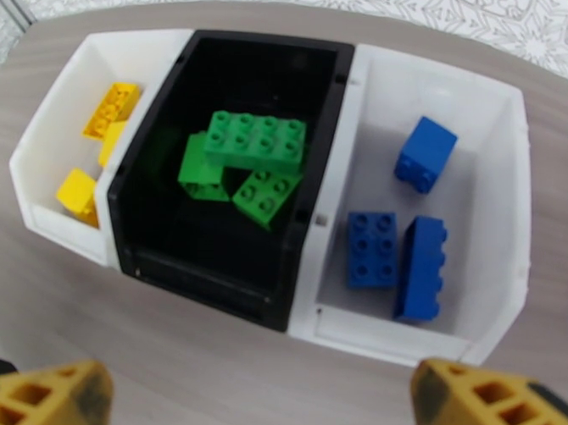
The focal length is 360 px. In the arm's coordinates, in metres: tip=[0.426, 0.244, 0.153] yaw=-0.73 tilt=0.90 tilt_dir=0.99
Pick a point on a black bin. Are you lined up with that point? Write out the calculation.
Black bin: pixel (208, 275)
Spot straight below the gripper: (308, 367)
Error right in the image ≈ -0.053 m
Error up in the image ≈ 0.056 m
Image right, in the arm's axes = (cos(yaw), sin(yaw)) = (cos(-0.73), sin(-0.73)) = (0.745, -0.667)
Image up, in the arm's axes = (-sin(yaw), cos(yaw)) = (0.667, 0.745)
Move = error right × image right + error up × image up = -0.053 × (0.745, -0.667) + 0.056 × (0.667, 0.745) = (-0.002, 0.077) m
Goal = tip + move = (0.426, 0.244) + (-0.002, 0.077) = (0.424, 0.321) m
Distance to move = √((-0.002)² + 0.077²) = 0.077 m
Lined up (within 0.02 m)? 0.077 ≥ 0.02, so no
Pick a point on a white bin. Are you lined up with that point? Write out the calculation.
White bin: pixel (38, 179)
Spot straight below the gripper: (308, 367)
Error right in the image ≈ -0.216 m
Error up in the image ≈ 0.137 m
Image right, in the arm's axes = (cos(yaw), sin(yaw)) = (cos(-0.73), sin(-0.73)) = (0.745, -0.667)
Image up, in the arm's axes = (-sin(yaw), cos(yaw)) = (0.667, 0.745)
Move = error right × image right + error up × image up = -0.216 × (0.745, -0.667) + 0.137 × (0.667, 0.745) = (-0.070, 0.246) m
Goal = tip + move = (0.426, 0.244) + (-0.070, 0.246) = (0.356, 0.490) m
Distance to move = √((-0.070)² + 0.246²) = 0.256 m
Lined up (within 0.02 m)? 0.256 ≥ 0.02, so no
